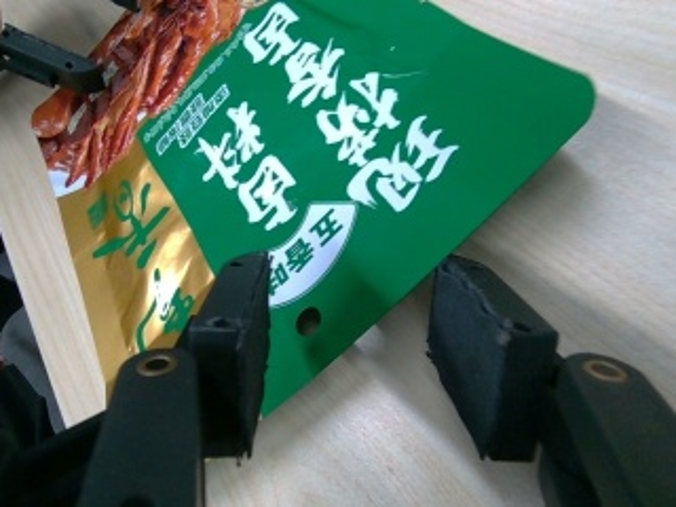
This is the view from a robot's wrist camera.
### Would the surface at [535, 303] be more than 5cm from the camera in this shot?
Yes

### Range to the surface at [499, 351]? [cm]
7.0cm

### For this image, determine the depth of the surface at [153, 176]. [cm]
17.2cm

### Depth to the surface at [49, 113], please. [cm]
23.4cm

